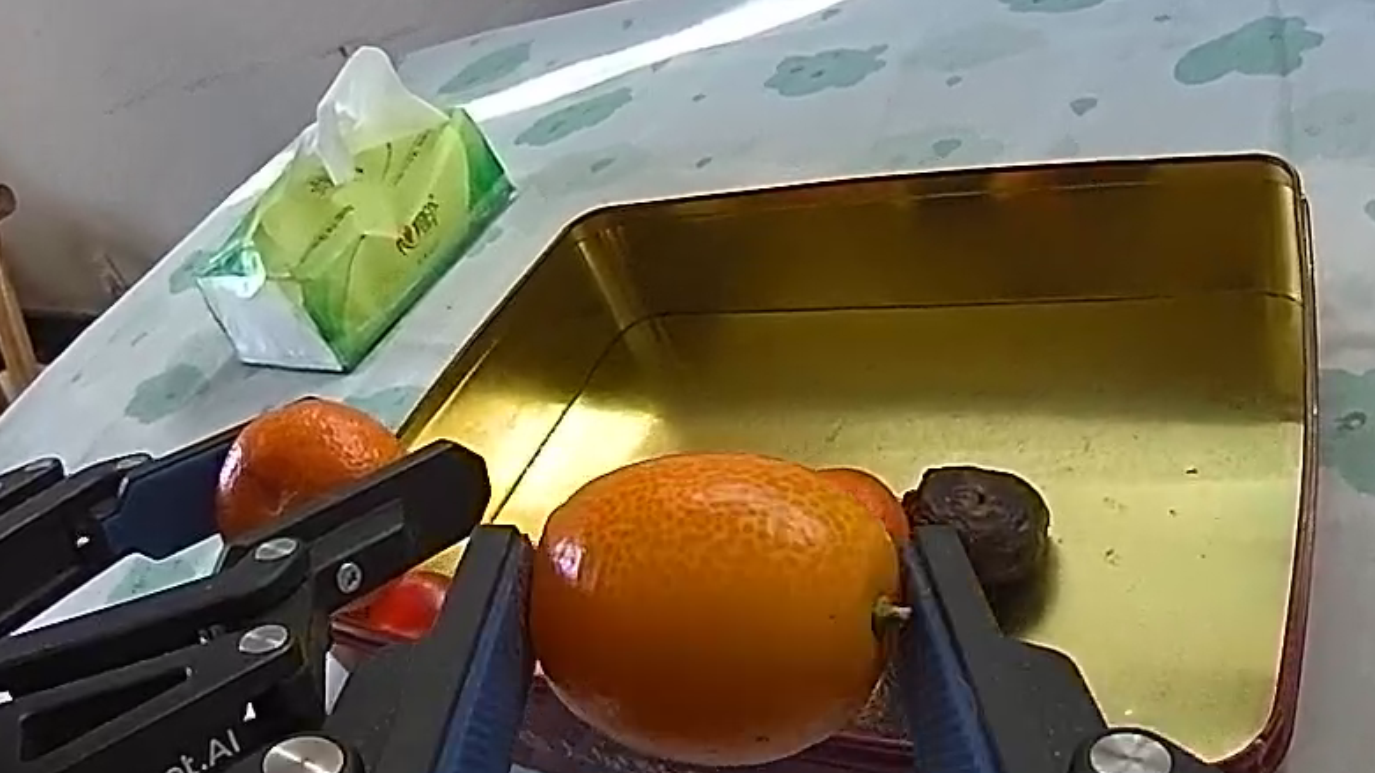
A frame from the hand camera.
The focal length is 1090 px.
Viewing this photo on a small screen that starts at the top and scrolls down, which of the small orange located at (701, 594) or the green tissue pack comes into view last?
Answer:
The small orange.
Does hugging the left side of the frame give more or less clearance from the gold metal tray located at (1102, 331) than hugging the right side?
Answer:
More.
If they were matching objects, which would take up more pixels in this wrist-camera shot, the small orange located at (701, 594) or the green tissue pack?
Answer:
The small orange.
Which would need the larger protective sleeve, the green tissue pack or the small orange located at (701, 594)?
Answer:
The green tissue pack.
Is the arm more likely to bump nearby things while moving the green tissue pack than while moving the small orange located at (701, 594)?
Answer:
Yes.
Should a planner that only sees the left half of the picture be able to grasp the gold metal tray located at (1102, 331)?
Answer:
No.
